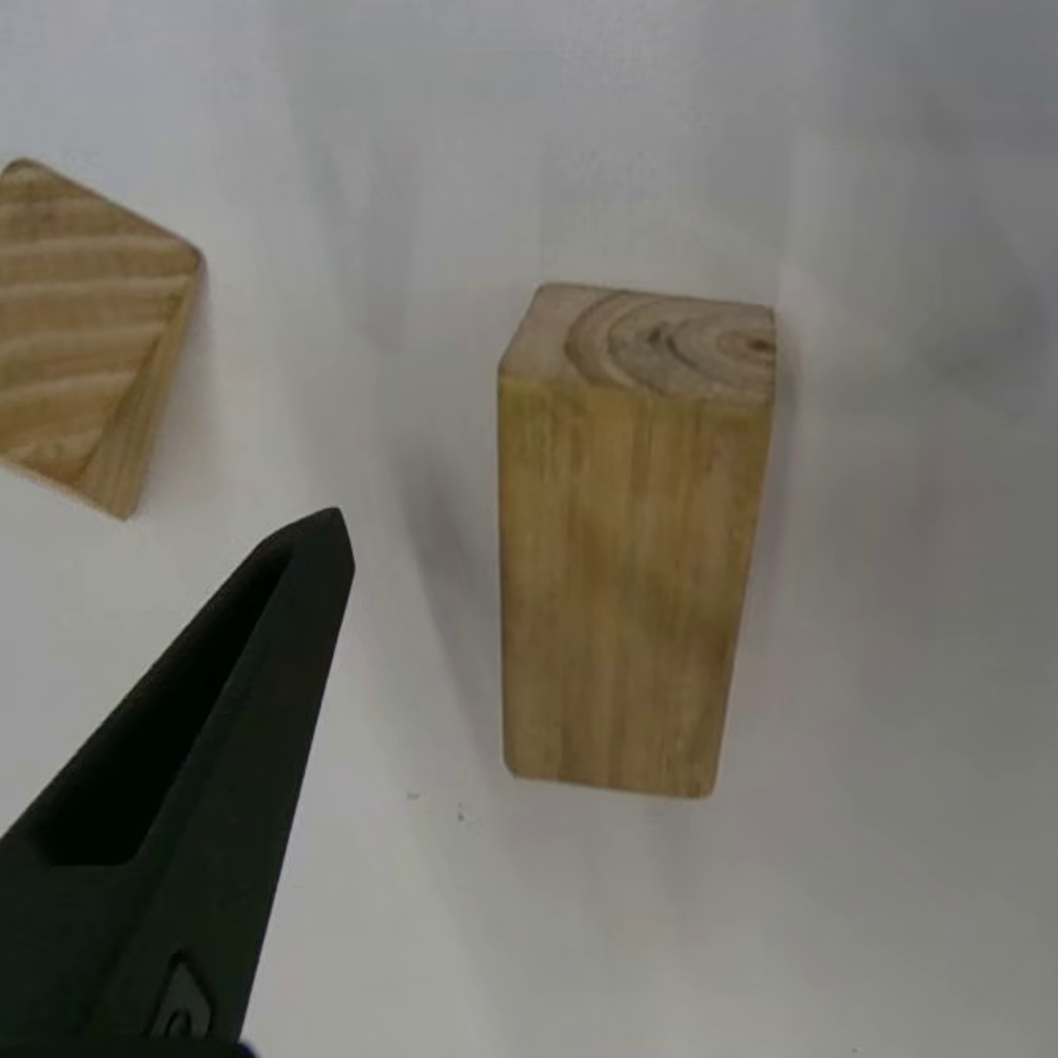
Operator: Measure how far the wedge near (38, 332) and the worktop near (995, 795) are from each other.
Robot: 6.3 inches
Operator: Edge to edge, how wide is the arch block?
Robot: 1.1 inches
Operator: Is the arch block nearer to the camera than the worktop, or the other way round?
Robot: the arch block
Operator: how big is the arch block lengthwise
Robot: 2.5 inches
